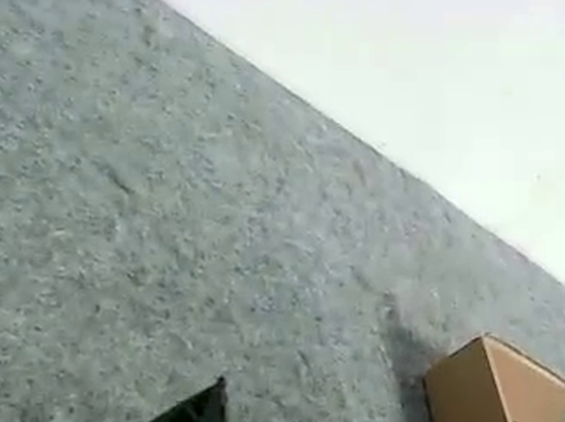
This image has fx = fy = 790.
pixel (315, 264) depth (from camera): 39.2 centimetres.
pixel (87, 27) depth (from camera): 37.8 centimetres.
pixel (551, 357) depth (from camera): 54.2 centimetres.
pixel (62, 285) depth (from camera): 26.5 centimetres.
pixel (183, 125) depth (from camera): 38.5 centimetres.
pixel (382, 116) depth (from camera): 52.8 centimetres.
